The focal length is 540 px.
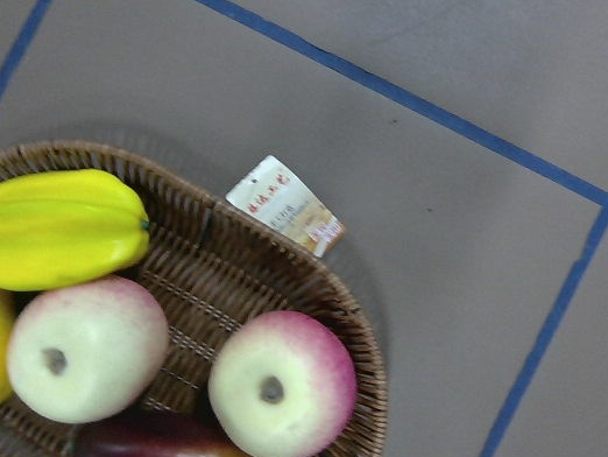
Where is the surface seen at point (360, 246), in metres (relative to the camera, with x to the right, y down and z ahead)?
(0.037, 0.012, 0.355)

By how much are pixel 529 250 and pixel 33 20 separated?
35.9 cm

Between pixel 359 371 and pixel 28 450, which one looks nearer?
pixel 359 371

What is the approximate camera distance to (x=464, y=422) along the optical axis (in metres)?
0.357

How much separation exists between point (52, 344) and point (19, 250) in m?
0.053

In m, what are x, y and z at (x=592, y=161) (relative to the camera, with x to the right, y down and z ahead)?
(0.193, -0.045, 0.353)

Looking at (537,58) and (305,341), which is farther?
(537,58)

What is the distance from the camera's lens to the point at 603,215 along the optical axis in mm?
353

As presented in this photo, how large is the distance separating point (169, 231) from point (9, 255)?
8.8 cm

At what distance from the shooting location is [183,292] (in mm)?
343

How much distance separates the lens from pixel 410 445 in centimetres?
35.7

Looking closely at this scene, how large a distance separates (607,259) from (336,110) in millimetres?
208

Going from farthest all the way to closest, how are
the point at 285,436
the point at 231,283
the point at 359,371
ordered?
the point at 231,283, the point at 359,371, the point at 285,436

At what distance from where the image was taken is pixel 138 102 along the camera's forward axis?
355mm

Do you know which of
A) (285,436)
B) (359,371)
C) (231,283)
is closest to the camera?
(285,436)

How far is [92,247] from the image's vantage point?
0.940 feet

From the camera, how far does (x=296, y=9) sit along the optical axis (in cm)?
35.4

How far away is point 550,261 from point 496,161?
3.00 inches

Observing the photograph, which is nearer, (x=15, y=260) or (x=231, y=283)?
(x=15, y=260)

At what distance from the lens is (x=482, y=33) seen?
35.2 centimetres

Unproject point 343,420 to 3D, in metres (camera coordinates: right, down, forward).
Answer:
(0.020, 0.100, 0.281)

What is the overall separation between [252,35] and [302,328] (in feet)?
0.636

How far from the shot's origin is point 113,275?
0.305 meters
